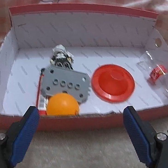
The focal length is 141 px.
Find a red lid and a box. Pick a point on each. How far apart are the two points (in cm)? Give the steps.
Red lid: at (112, 83), depth ≈ 20.4 cm
Box: at (84, 120), depth ≈ 13.9 cm
Difference across the image ≈ 5.5 cm
Depth difference = 20.4 - 13.9 = 6.5 cm
Straight-line distance = sqrt(difference across the image^2 + depth difference^2) = sqrt(5.5^2 + 6.5^2) = 8.5 cm
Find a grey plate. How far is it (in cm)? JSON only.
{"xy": [66, 83], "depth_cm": 18.6}
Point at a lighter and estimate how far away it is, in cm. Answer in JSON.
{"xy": [42, 100], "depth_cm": 17.8}
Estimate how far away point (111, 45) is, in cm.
28.3
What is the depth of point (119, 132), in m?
0.170
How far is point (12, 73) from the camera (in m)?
0.217
